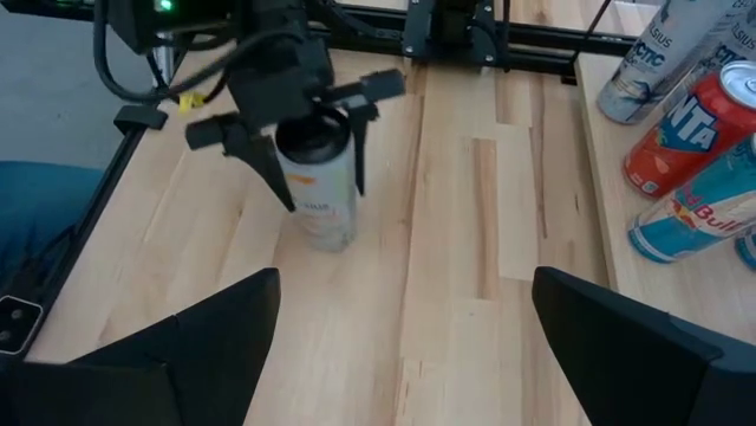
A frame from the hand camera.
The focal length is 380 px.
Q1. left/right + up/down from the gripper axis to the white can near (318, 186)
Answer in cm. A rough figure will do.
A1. 5 cm left / 3 cm down.

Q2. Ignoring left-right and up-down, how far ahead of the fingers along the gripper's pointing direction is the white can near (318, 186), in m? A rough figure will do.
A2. 0.19 m.

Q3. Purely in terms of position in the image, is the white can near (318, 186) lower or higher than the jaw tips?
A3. Higher.

